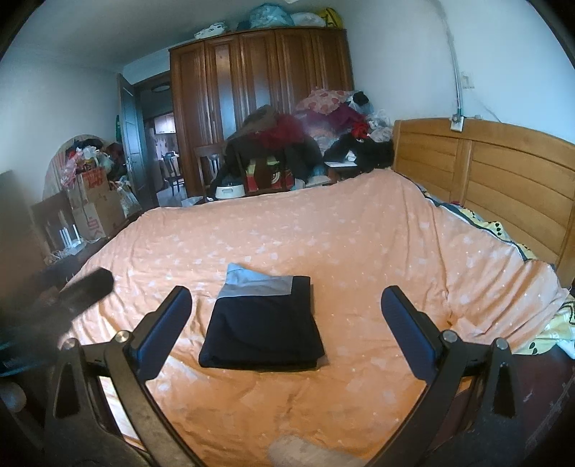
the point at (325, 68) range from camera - 71.8 in.
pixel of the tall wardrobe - (259, 83)
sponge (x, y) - Not in the image.
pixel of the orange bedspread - (359, 251)
